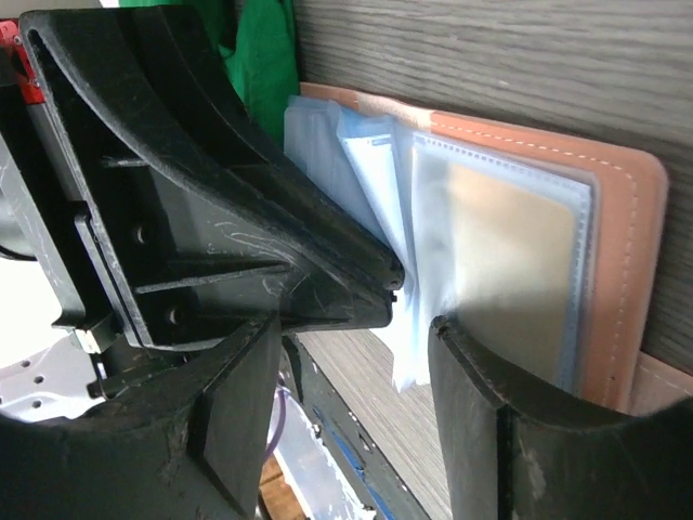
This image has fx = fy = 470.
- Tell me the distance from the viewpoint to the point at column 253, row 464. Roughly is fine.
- About 11 centimeters.
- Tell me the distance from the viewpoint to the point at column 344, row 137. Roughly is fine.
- About 15 centimeters.
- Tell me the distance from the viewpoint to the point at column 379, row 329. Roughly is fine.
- About 20 centimeters.
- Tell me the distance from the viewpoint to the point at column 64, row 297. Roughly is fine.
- About 15 centimeters.
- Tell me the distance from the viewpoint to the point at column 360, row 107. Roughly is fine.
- About 15 centimeters.
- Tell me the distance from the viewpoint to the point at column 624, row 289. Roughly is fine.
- About 8 centimeters.
